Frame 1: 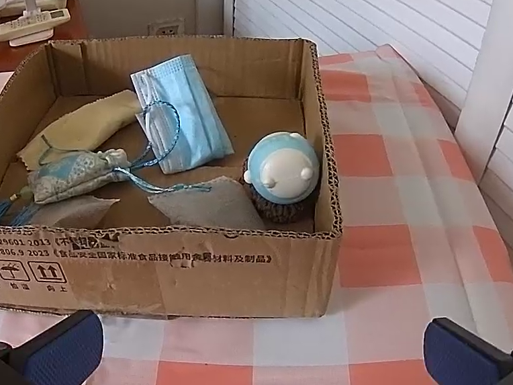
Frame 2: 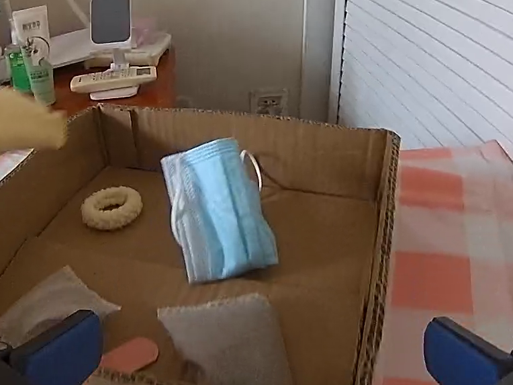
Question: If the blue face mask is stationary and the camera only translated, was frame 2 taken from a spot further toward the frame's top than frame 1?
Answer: yes

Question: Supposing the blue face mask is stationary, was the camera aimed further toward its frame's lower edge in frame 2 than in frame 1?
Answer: no

